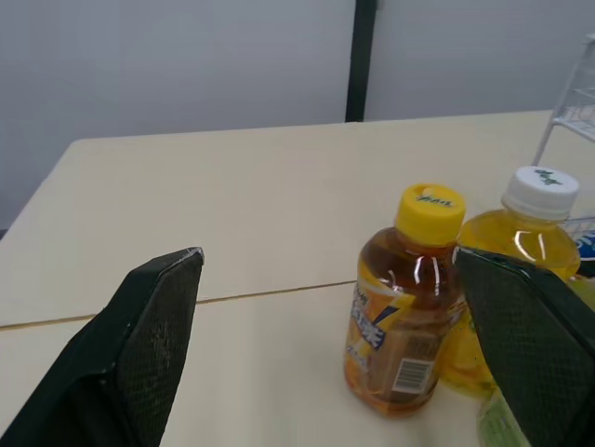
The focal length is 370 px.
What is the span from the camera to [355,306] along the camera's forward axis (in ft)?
0.670

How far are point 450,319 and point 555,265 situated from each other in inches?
2.37

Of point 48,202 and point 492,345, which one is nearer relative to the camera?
point 492,345

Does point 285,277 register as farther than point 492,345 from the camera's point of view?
Yes

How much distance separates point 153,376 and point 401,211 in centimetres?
12.9

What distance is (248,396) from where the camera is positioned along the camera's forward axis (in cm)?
23.6

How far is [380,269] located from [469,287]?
87mm

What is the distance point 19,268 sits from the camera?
324 millimetres

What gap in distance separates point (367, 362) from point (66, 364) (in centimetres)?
17.8

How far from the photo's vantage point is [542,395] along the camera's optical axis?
0.218 feet

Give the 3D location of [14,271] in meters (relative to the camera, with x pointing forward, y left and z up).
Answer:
(0.320, 0.251, -0.041)

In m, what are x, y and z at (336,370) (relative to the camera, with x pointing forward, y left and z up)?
(0.251, -0.026, -0.100)

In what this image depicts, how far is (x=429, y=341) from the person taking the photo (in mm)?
185

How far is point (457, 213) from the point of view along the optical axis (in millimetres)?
159

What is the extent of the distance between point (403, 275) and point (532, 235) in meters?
0.071

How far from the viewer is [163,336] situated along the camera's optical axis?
7.2cm

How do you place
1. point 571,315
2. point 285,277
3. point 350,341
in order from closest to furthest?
point 571,315 < point 350,341 < point 285,277

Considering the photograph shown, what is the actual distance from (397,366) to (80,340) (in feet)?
0.574

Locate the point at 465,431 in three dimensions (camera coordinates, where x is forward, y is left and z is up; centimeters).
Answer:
(21.8, -10.0, -12.4)

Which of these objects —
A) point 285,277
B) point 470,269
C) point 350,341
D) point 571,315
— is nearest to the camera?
point 571,315

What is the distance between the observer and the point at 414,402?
21.8 cm

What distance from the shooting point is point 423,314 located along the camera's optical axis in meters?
0.173

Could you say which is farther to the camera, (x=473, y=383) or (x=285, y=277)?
(x=285, y=277)
